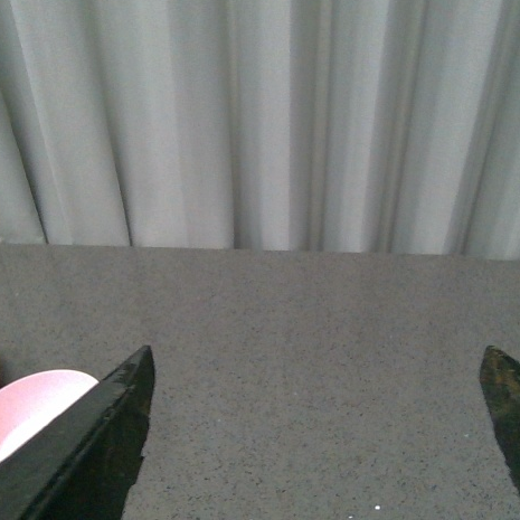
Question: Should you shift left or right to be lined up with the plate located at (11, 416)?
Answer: Left

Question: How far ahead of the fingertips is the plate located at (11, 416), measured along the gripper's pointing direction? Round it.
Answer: 21 centimeters

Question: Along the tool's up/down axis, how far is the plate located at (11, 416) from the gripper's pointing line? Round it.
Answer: 27 centimeters down

